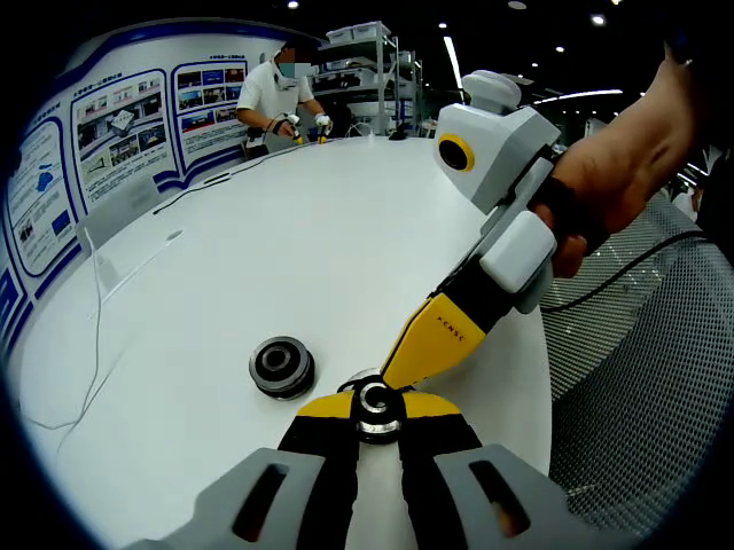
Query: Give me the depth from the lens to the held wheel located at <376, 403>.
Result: Roughly 12.4 cm from the viewpoint.
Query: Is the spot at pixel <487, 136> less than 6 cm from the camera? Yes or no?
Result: no
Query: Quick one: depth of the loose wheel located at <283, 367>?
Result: Approximately 13.4 cm.
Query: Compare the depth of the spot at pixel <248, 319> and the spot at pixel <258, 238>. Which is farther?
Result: Looks like the spot at pixel <258, 238>.
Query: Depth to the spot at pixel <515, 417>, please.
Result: 11.7 cm or so.
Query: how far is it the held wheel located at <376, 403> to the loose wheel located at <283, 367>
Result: The distance is about 6.0 cm.
